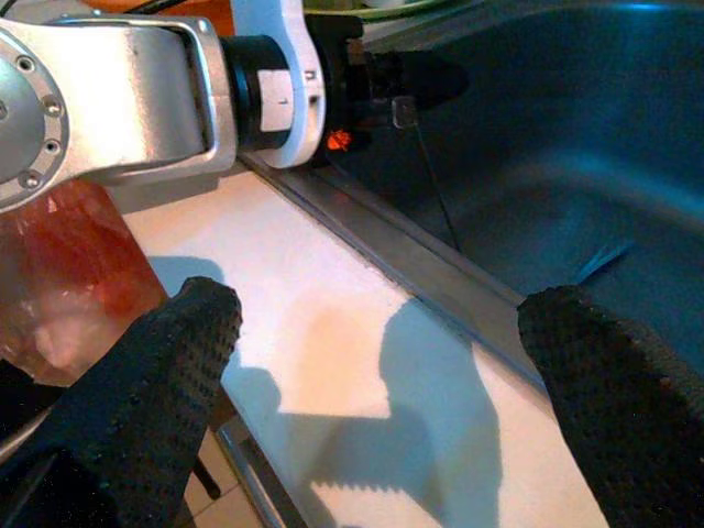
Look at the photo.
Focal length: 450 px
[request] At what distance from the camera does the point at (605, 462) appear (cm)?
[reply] 7.4
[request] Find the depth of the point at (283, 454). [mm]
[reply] 124
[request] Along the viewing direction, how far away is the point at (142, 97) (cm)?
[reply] 15.3
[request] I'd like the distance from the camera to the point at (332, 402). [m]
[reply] 0.133
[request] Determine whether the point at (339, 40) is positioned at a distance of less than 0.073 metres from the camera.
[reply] No.
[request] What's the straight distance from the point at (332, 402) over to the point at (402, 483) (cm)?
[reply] 3.1
